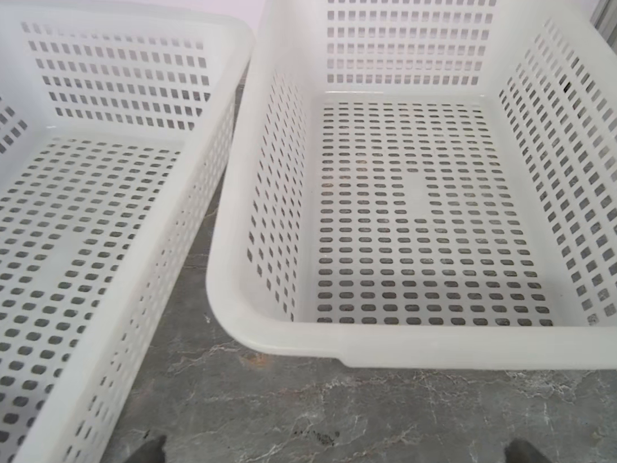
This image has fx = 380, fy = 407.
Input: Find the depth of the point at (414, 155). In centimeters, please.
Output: 35.7 cm
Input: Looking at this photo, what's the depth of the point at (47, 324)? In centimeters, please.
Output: 28.0 cm
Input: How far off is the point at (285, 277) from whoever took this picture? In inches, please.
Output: 9.7 in
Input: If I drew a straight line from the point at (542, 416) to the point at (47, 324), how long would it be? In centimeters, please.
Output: 33.9 cm
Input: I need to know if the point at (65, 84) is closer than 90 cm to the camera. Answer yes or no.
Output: yes
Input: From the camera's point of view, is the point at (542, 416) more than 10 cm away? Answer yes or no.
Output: yes
